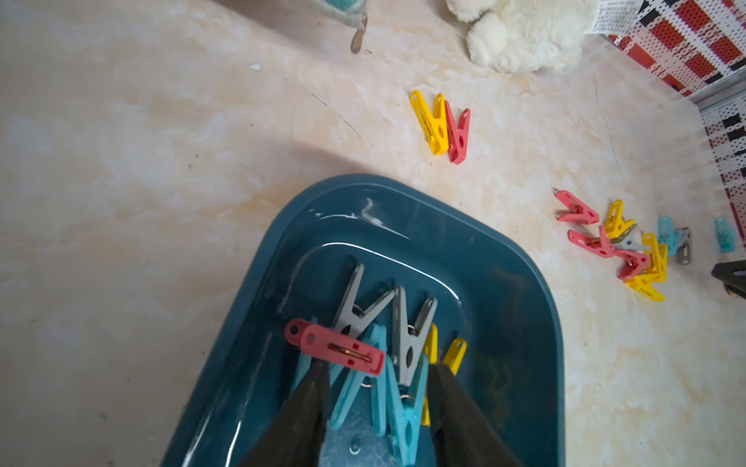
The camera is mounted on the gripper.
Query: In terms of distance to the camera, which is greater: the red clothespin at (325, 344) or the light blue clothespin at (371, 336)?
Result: The light blue clothespin
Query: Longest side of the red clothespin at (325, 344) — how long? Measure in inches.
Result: 2.3 inches
